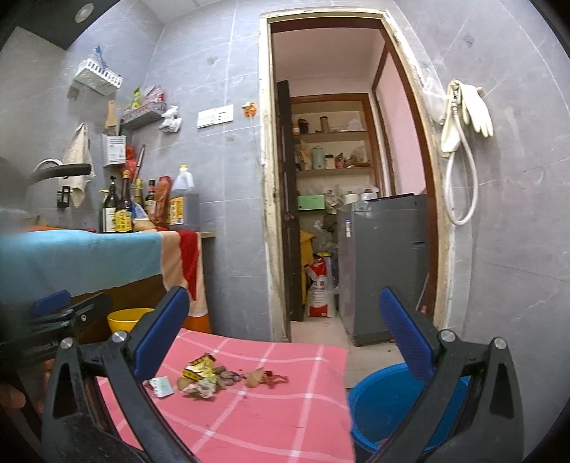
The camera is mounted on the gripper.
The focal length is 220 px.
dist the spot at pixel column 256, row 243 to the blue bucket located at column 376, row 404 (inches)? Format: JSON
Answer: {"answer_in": 26.2}
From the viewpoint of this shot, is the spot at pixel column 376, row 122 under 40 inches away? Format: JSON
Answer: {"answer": false}
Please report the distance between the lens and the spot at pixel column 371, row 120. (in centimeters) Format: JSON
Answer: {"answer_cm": 186.6}
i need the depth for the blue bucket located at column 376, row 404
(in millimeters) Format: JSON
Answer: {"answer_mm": 359}
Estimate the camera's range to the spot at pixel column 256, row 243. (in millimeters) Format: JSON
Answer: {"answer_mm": 823}
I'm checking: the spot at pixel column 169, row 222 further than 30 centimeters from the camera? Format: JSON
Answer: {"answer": true}
